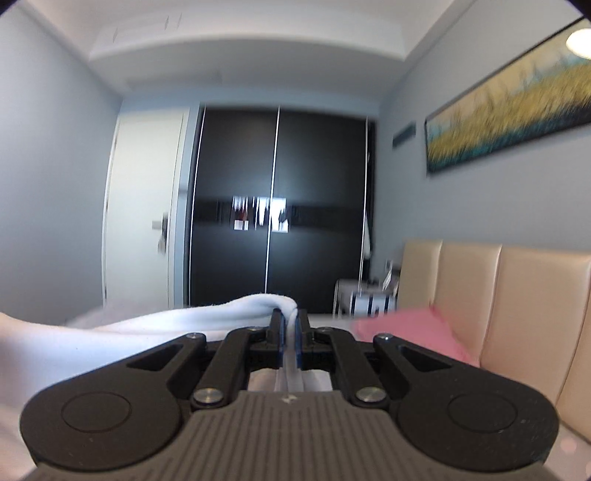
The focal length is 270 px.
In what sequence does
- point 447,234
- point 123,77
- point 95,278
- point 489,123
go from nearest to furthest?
point 489,123
point 447,234
point 123,77
point 95,278

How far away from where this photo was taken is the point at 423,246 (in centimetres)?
155.4

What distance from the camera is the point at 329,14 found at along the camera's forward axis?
1590mm

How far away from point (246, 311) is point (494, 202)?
135.4 centimetres

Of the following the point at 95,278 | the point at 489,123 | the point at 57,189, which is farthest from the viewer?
the point at 95,278

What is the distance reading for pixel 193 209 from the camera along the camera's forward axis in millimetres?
2561

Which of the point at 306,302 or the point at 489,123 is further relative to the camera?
the point at 306,302

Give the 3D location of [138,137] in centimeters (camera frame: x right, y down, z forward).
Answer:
(-159.2, -118.0, 241.8)

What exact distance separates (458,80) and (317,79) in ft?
4.571

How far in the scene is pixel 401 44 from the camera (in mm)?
1649

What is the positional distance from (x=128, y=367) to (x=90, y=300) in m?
2.956

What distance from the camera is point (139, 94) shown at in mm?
2353

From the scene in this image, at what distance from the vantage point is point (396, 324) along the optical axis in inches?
46.77

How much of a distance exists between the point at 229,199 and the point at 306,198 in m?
0.733

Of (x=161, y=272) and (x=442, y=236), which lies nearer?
(x=442, y=236)

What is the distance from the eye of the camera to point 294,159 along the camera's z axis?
8.479 feet

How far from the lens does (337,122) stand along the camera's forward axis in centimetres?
259.2

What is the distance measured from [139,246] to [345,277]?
208.9 centimetres

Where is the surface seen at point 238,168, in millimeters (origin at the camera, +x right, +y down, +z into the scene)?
(-495, -781, 2558)

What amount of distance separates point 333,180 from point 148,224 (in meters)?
1.878

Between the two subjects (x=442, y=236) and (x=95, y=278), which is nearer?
(x=442, y=236)

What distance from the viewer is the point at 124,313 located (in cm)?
140.0

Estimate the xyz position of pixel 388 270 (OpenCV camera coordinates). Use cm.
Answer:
(82.4, 17.1, 224.7)
